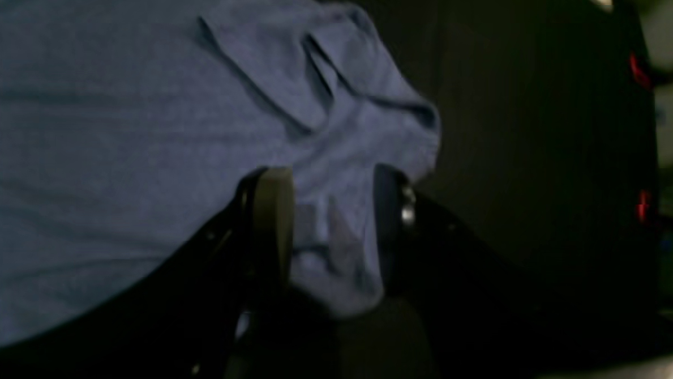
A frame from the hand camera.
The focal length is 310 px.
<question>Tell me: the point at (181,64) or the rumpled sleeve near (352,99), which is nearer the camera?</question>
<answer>point at (181,64)</answer>
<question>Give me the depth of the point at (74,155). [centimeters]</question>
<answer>22.9</answer>
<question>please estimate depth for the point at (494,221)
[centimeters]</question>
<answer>34.9</answer>
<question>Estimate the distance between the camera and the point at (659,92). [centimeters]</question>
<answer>53.8</answer>
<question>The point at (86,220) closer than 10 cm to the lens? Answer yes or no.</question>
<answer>No</answer>
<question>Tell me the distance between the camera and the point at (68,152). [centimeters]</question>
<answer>22.8</answer>
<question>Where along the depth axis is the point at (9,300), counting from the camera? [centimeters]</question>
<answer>19.8</answer>
